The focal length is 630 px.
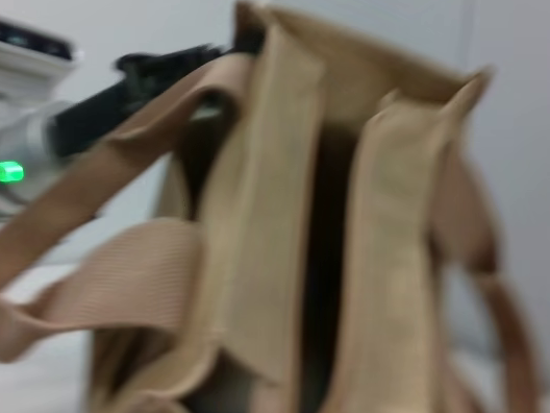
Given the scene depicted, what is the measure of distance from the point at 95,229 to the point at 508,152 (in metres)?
0.61

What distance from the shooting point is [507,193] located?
689mm

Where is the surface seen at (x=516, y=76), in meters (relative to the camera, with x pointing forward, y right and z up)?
(0.675, 0.258, 0.139)

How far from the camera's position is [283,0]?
1012 mm

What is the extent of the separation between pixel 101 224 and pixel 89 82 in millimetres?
213

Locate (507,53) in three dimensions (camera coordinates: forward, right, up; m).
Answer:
(0.683, 0.251, 0.165)

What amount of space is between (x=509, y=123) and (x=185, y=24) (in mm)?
536

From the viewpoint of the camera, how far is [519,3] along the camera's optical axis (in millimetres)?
670

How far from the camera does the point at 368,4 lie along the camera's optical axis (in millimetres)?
856

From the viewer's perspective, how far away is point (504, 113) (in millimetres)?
689

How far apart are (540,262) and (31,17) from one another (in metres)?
0.72

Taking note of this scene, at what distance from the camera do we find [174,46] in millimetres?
989

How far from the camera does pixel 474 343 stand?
0.77 metres

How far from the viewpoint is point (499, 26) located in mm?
691
